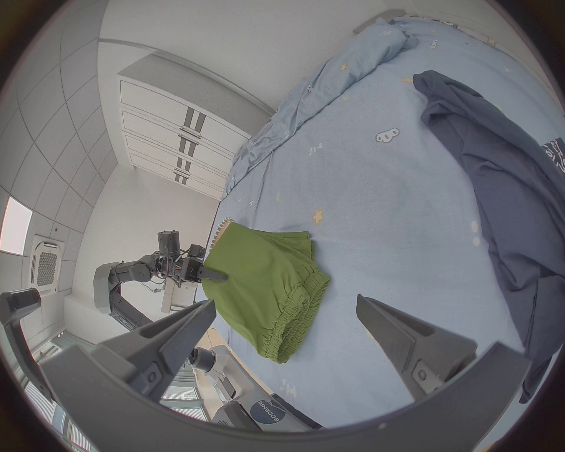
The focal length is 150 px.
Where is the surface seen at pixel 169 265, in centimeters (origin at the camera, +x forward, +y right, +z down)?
(32.5, -28.2, 9.6)

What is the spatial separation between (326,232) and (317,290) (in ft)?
0.384

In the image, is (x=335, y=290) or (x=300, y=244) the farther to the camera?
(x=300, y=244)

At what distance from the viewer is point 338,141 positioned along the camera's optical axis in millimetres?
367

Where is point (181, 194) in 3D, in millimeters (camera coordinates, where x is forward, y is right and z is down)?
(2598, -1939, -618)

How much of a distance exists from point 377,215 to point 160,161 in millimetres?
2542

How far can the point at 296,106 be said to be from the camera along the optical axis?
1.888ft

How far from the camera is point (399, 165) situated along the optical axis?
218 mm

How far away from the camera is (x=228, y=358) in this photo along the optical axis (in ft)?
1.356

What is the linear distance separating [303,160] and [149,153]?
7.463ft

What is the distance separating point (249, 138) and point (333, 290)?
1.499 metres

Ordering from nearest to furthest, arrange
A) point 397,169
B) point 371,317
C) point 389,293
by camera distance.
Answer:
point 371,317 → point 389,293 → point 397,169

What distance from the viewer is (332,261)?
10.82 inches

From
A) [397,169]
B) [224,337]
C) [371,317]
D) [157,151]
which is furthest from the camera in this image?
[157,151]

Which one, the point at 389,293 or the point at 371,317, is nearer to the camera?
the point at 371,317

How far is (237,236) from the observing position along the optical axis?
1.149ft

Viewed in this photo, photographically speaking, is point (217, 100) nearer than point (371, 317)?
No

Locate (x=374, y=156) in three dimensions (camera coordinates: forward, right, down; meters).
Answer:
(0.266, 0.189, -0.143)

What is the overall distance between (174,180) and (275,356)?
2.759 m

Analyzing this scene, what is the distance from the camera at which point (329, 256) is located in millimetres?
283

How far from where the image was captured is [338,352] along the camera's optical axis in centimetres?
19.5

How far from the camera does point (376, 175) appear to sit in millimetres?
253

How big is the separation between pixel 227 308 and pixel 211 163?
6.138ft
